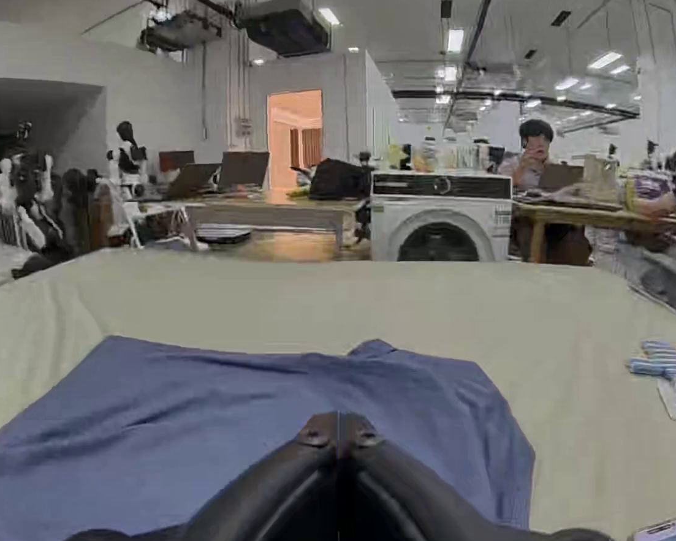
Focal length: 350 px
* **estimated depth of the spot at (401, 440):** 0.345 m
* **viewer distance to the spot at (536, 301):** 0.746 m
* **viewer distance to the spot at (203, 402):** 0.414 m
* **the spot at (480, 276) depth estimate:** 0.965 m
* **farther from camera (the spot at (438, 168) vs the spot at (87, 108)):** the spot at (87, 108)
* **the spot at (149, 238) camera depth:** 3.469 m
